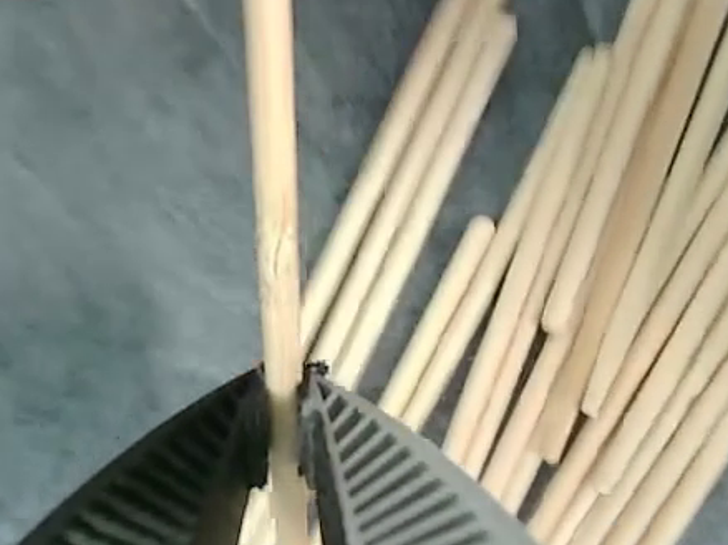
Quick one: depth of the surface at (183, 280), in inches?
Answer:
Looks like 7.2 in.
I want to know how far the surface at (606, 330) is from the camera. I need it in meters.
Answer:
It's 0.168 m away.
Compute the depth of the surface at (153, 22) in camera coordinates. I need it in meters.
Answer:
Looks like 0.167 m.
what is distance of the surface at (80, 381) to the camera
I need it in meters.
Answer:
0.190 m or so.
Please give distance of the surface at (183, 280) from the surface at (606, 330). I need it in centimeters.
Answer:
The distance is about 9.9 cm.
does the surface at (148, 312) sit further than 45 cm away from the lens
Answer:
No
